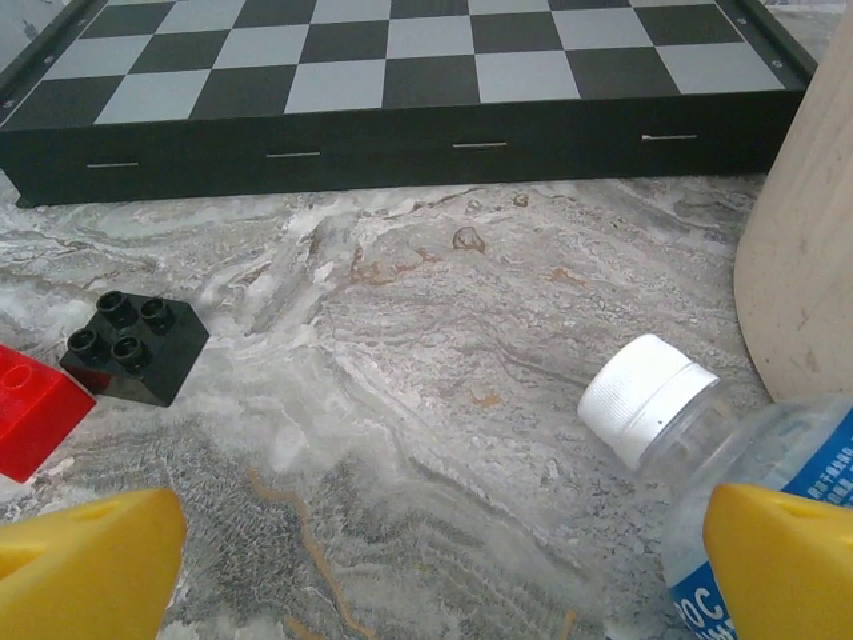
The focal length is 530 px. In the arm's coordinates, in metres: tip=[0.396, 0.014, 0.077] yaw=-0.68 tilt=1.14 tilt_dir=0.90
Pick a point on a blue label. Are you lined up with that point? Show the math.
Blue label: pixel (824, 480)
Where the gripper would land if it went straight down: (447, 595)
Offset right in the image ≈ 0.068 m
Offset up in the image ≈ 0.005 m
Image right, in the arm's axes = (cos(yaw), sin(yaw)) = (cos(-0.68), sin(-0.68)) = (0.778, -0.629)
Image up, in the arm's axes = (-sin(yaw), cos(yaw)) = (0.629, 0.778)
Move = offset right × image right + offset up × image up = 0.068 × (0.778, -0.629) + 0.005 × (0.629, 0.778) = (0.056, -0.039) m
New position = tip + move = (0.396, 0.014) + (0.056, -0.039) = (0.452, -0.025) m
Distance to move = √(0.056² + (-0.039)²) = 0.068 m
Lined up (within 0.02 m)? 0.068 ≥ 0.02, so no
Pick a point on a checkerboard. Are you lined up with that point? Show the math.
Checkerboard: pixel (149, 60)
Where the gripper would land if it went straight down: (447, 595)
Offset right in the image ≈ -0.138 m
Offset up in the image ≈ 0.218 m
Image right, in the arm's axes = (cos(yaw), sin(yaw)) = (cos(-0.68), sin(-0.68)) = (0.778, -0.629)
Image up, in the arm's axes = (-sin(yaw), cos(yaw)) = (0.629, 0.778)
Move = offset right × image right + offset up × image up = -0.138 × (0.778, -0.629) + 0.218 × (0.629, 0.778) = (0.030, 0.256) m
New position = tip + move = (0.396, 0.014) + (0.030, 0.256) = (0.426, 0.270) m
Distance to move = √(0.030² + 0.256²) = 0.258 m
Lined up (within 0.02 m)? 0.258 ≥ 0.02, so no
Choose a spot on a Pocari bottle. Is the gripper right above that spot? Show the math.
Pocari bottle: pixel (653, 403)
Where the gripper would land if it went straight down: (447, 595)
Offset right in the image ≈ 0.049 m
Offset up in the image ≈ 0.030 m
Image right, in the arm's axes = (cos(yaw), sin(yaw)) = (cos(-0.68), sin(-0.68)) = (0.778, -0.629)
Image up, in the arm's axes = (-sin(yaw), cos(yaw)) = (0.629, 0.778)
Move = offset right × image right + offset up × image up = 0.049 × (0.778, -0.629) + 0.030 × (0.629, 0.778) = (0.057, -0.007) m
New position = tip + move = (0.396, 0.014) + (0.057, -0.007) = (0.453, 0.007) m
Distance to move = √(0.057² + (-0.007)²) = 0.057 m
Lined up (within 0.02 m)? 0.057 ≥ 0.02, so no
